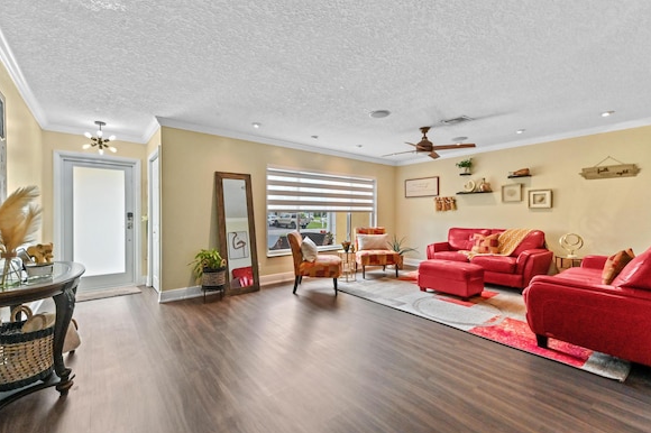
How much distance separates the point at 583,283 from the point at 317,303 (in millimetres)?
2817

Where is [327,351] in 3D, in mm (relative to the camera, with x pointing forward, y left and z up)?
(2636, -11, -1211)

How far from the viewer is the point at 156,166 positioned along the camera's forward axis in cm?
441

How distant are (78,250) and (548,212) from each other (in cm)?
778

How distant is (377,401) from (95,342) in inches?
105

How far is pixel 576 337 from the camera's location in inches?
96.2

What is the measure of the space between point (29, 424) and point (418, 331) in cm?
304

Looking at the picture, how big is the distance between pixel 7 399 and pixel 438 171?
699 cm

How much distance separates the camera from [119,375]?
223cm

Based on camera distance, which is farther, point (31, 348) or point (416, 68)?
point (416, 68)

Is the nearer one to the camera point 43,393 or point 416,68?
point 43,393

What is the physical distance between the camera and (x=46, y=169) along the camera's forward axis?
425 cm

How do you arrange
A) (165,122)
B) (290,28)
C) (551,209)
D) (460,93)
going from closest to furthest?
1. (290,28)
2. (460,93)
3. (165,122)
4. (551,209)

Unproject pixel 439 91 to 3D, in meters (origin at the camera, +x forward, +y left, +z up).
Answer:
(3.33, -1.25, 1.38)

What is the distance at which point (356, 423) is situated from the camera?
5.65 ft

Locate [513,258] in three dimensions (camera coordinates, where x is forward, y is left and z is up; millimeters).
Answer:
(4818, -3008, -679)

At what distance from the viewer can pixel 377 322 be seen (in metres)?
3.36

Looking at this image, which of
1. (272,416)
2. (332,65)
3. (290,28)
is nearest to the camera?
(272,416)

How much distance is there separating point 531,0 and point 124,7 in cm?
262

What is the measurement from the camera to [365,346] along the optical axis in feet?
9.07

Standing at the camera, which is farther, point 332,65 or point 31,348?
point 332,65

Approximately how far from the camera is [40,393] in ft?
6.58

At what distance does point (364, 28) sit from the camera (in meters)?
2.19
